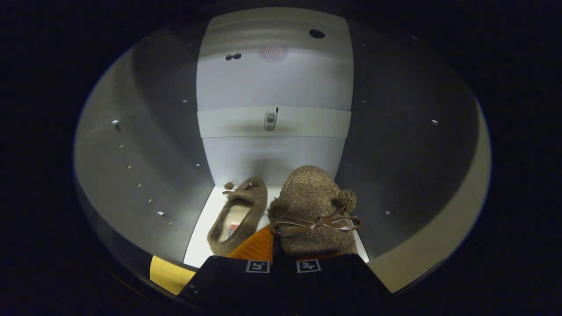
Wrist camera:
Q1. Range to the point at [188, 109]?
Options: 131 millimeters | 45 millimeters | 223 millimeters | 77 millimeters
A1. 223 millimeters

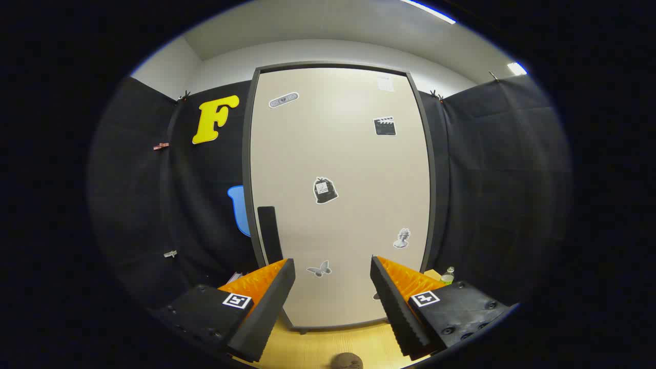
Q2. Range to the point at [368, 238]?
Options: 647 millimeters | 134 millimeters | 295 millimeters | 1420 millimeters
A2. 295 millimeters

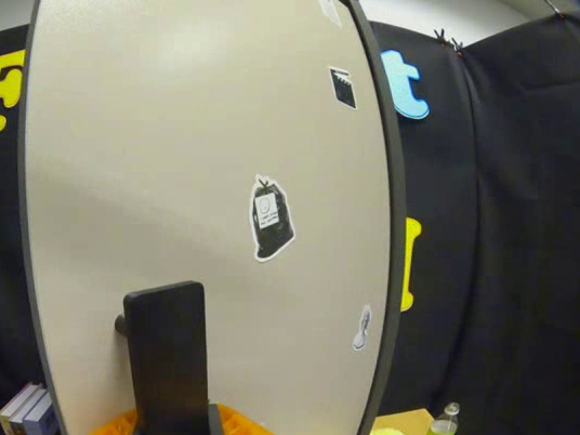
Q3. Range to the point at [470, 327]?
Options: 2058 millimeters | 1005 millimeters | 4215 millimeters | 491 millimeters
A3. 1005 millimeters

